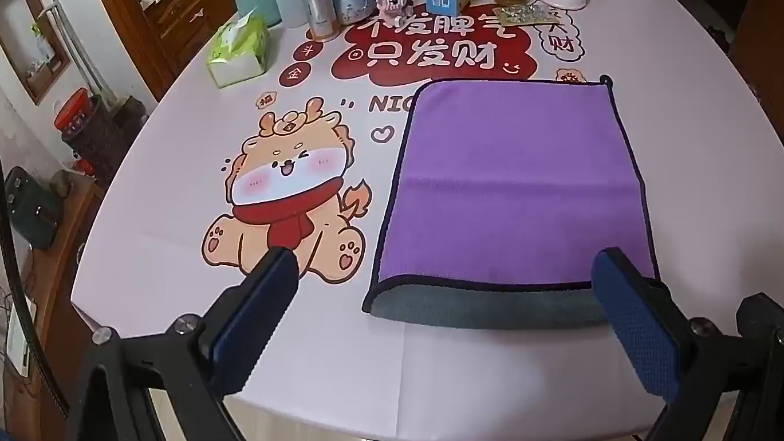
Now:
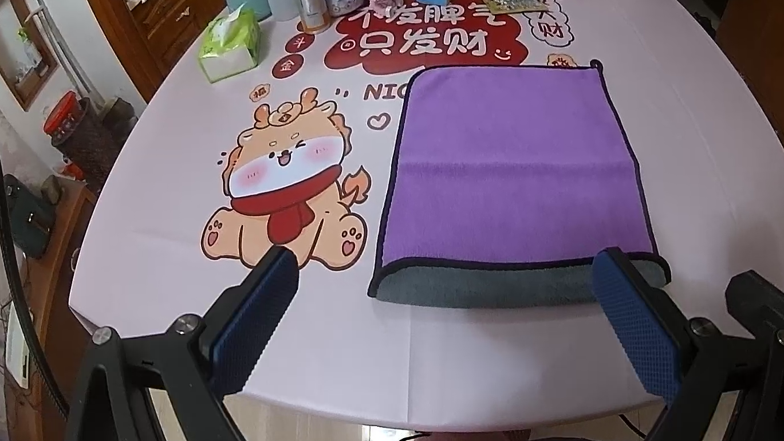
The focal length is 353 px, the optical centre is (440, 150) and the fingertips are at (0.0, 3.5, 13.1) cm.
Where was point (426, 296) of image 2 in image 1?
[421, 314]
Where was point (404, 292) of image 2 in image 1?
[398, 309]
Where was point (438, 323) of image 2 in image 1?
[432, 341]
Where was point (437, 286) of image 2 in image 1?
[432, 304]
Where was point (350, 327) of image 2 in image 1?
[344, 341]
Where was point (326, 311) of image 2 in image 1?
[321, 323]
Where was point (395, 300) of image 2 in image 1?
[389, 317]
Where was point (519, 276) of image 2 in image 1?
[516, 298]
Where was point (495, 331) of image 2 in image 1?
[490, 352]
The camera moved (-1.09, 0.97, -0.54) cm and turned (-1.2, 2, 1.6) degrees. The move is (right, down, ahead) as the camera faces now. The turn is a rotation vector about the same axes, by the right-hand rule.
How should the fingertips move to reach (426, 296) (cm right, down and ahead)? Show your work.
Match in image 1: (421, 314)
Lens distortion: small
Without the rotation = (421, 314) rotated by (1.2, -2, -1.6) degrees = (413, 306)
Shift in x = 413 − 426 = -13 px
Pixels from centre = 413 − 440 = -27 px
Depth = (focal length × move right − pixels from centre × move ahead) ÷ shift = (353 × (-1.09) − (-27) × (-0.54)) ÷ (-13) = (-384.77 − 14.58) ÷ (-13) = -399.35 ÷ (-13) = 30.7 cm
Right of the camera ≈ -1.3 cm
Down from the camera ≈ 13.6 cm
From the fingertips = (right, down, depth) − fingertips = (-1.3, 13.6, 30.7) − (0.0, 3.5, 13.1) = (-1.3, 10.1, 17.6) cm
Between the fingers? no
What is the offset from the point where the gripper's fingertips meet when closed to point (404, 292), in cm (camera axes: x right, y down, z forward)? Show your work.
Match in image 1: (398, 309)
Lens distortion: small
Without the rotation = (398, 309) rotated by (1.2, -2, -1.6) degrees = (390, 302)
Shift in x = 390 − 404 = -14 px
Pixels from centre = 390 − 440 = -50 px
Depth = (focal length × move right − pixels from centre × move ahead) ÷ shift = (353 × (-1.09) − (-50) × (-0.54)) ÷ (-14) = (-384.77 − 27) ÷ (-14) = -411.77 ÷ (-14) = 29.4 cm
Right of the camera ≈ -3.2 cm
Down from the camera ≈ 12.6 cm
From the fingertips = (right, down, depth) − fingertips = (-3.2, 12.6, 29.4) − (0.0, 3.5, 13.1) = (-3.2, 9.1, 16.3) cm
Between the fingers? no
